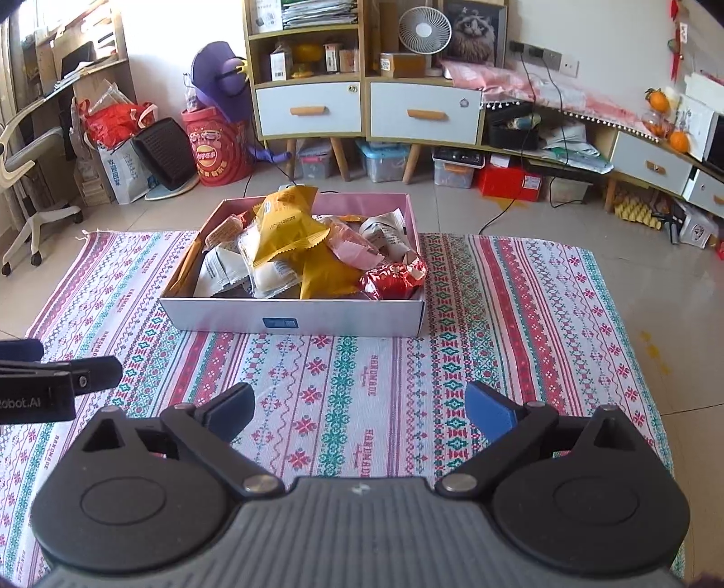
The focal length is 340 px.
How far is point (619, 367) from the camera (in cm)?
26.8
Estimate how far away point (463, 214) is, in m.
1.06
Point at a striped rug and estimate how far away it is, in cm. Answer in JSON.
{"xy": [521, 293], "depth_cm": 34.5}
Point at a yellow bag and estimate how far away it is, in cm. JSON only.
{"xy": [285, 229], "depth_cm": 28.5}
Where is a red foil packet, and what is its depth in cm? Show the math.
Position in the image: (391, 278)
Opposite edges: (361, 290), (426, 274)
Apparent size = √((426 - 361)² + (290 - 274)²) = 67 px
Actual size ≈ 5.8 cm
Distance = focal length · actual size / apparent size = 340 · 5.8 / 67 = 29.4 cm
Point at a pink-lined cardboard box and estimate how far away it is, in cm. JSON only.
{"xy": [293, 321], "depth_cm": 29.6}
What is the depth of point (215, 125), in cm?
108.1
